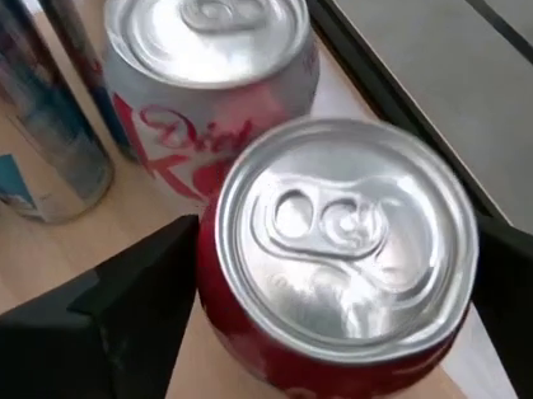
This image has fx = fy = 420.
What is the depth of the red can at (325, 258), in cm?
8.6
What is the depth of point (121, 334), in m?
0.06
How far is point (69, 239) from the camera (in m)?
0.20
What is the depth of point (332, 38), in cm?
34.0
